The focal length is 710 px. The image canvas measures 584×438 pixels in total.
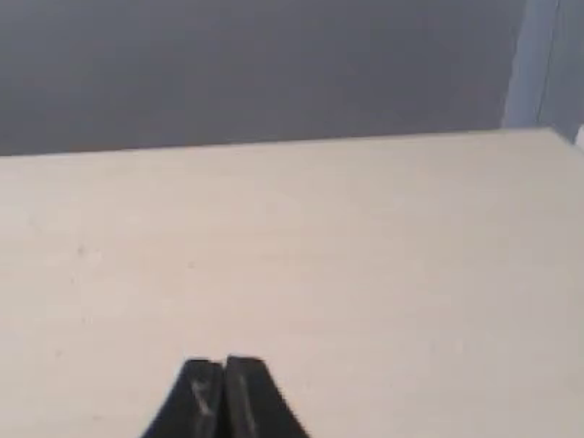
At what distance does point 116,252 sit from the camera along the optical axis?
1.619 feet

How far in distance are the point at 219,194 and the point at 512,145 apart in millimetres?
263

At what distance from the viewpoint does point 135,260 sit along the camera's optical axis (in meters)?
0.48

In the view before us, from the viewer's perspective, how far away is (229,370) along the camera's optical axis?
110mm

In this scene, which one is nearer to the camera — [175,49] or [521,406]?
[521,406]

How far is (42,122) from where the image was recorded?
829 mm

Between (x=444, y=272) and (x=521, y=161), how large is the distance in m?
0.19

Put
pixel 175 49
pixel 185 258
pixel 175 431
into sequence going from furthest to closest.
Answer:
pixel 175 49, pixel 185 258, pixel 175 431

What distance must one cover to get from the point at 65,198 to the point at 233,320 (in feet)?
0.69

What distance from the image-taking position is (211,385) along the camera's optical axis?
10.3 cm

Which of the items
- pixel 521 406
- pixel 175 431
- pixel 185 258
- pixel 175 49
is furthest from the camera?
pixel 175 49

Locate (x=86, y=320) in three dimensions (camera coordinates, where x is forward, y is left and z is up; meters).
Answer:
(0.429, 0.126, -0.062)

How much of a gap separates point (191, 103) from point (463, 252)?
0.45 m

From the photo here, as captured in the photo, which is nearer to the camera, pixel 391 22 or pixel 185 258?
pixel 185 258

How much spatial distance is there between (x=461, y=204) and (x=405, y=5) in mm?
358

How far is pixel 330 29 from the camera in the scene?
82.7 cm

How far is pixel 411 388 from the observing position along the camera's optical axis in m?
0.38

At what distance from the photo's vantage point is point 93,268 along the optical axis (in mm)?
478

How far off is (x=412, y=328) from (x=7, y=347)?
237 millimetres

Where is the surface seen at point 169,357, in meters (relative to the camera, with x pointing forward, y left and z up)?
(0.401, 0.069, -0.079)

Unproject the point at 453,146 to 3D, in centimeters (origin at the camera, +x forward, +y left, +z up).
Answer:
(64.3, -14.1, 6.4)

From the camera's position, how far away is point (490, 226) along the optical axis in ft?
1.72

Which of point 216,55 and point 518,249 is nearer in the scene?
point 518,249
